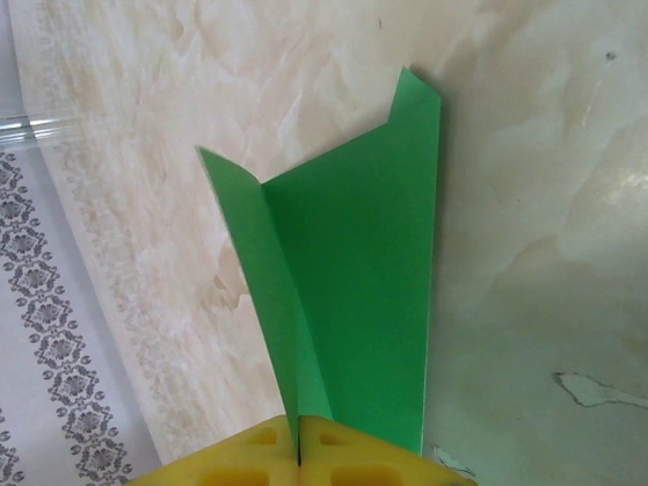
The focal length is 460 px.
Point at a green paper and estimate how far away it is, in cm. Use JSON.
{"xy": [333, 236], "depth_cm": 12.6}
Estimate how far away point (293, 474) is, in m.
0.067
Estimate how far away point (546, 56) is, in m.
0.075
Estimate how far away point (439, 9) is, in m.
0.088
